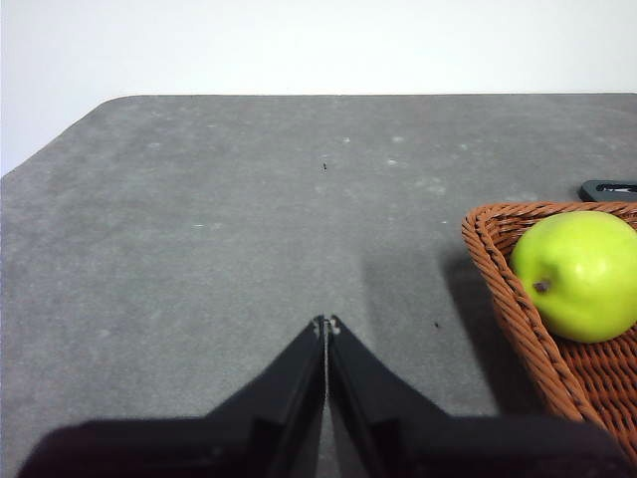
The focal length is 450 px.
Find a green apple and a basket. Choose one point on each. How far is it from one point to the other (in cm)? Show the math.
Green apple: pixel (573, 261), depth ≈ 23.1 cm
Basket: pixel (571, 385), depth ≈ 18.3 cm
Gap across the image ≈ 5.5 cm
Depth gap = 23.1 − 18.3 = 4.8 cm
Distance = √(gap across the image² + depth gap²) = √(5.5² + 4.8²) = 7.3 cm
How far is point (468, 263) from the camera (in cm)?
35.6
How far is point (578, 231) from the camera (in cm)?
24.1
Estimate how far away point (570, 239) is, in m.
0.238
